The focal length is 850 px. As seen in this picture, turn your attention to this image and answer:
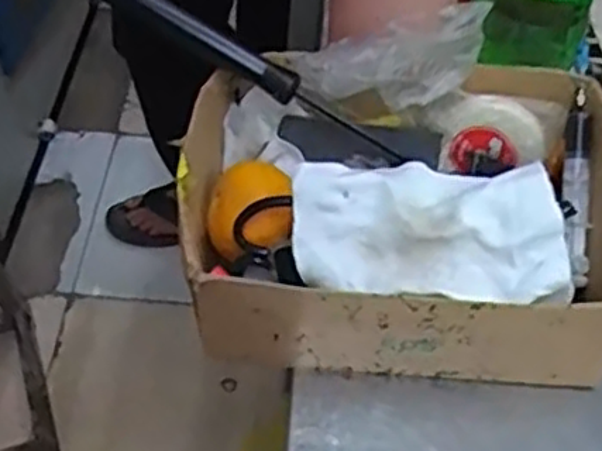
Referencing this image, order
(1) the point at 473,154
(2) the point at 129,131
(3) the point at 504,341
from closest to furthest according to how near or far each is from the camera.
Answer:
(3) the point at 504,341 < (1) the point at 473,154 < (2) the point at 129,131

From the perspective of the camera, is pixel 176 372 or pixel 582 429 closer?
pixel 582 429

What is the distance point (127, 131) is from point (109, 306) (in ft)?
1.23

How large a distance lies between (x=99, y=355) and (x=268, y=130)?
0.83 meters

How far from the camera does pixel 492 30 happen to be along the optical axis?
65.7 centimetres

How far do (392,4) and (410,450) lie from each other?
30.3cm

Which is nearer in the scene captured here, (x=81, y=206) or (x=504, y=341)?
(x=504, y=341)

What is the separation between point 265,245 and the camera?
0.56 meters

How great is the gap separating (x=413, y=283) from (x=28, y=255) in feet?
3.60

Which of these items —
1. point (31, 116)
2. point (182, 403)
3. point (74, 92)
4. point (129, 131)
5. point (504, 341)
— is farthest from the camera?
point (74, 92)

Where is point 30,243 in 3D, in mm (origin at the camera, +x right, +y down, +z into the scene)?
(-470, 31, 1463)

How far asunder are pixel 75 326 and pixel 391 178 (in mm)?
959

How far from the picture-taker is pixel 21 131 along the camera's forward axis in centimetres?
142.3

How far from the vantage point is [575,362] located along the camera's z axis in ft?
1.78

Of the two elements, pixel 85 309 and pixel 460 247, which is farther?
pixel 85 309

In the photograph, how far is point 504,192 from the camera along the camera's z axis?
0.52m

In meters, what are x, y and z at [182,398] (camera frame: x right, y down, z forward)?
(-0.181, 0.264, 1.291)

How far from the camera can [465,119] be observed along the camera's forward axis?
599 millimetres

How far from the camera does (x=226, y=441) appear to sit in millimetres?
1254

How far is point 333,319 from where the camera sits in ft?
1.64

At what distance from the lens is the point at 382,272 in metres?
0.52

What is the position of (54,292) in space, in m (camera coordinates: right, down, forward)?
(-0.416, 0.113, 1.420)

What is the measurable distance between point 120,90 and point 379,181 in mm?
1411
